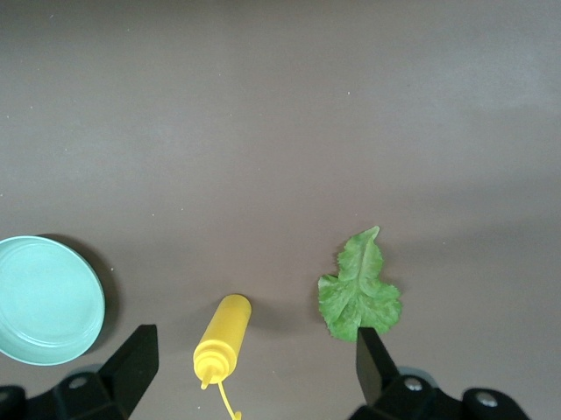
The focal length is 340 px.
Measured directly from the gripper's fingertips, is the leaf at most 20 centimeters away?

No.

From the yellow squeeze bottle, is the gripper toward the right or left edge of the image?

right

